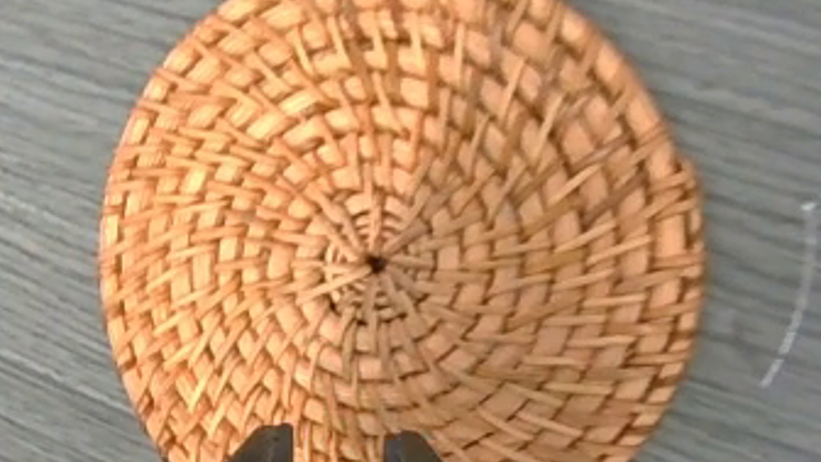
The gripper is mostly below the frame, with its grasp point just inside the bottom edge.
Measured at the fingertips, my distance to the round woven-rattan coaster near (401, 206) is 1.7 inches.
